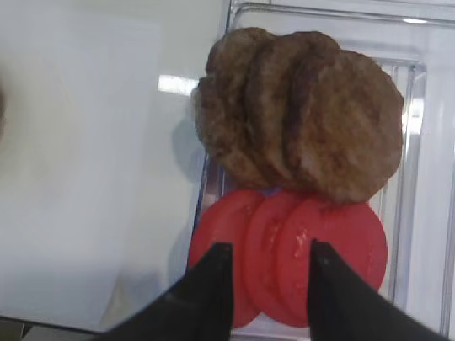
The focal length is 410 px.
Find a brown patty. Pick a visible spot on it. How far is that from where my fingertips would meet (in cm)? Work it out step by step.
Where the fingertips would meet: at (270, 273), depth ≈ 12.2 cm
Brown patty: at (343, 126), depth ≈ 22.4 cm
Forward = object depth - fingertip depth = 22.4 - 12.2 = 10.2 cm
Right of the fingertips ≈ 3.9 cm
Down from the fingertips ≈ -5.9 cm
Total distance = sqrt(forward^2 + right^2 + down^2) = sqrt(10.2^2 + 3.9^2 + (-5.9)^2) = 12.4 cm
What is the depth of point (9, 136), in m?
0.269
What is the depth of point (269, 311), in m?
0.231
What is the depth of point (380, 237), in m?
0.261
